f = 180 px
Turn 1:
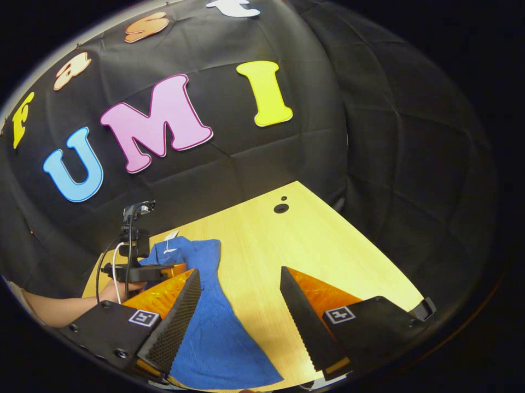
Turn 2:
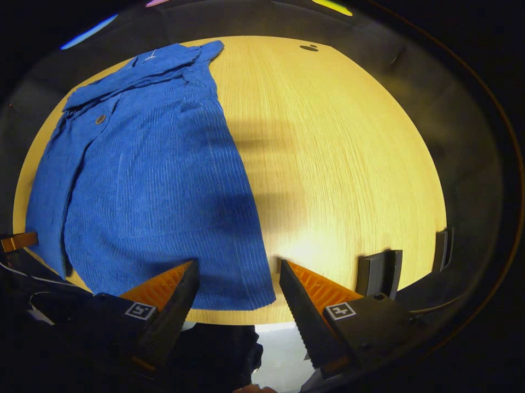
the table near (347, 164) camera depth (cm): 17.4
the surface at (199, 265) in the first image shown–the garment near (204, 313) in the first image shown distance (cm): 17.5
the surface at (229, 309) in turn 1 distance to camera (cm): 29.7
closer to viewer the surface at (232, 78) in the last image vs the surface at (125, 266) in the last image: surface at (125, 266) in the last image
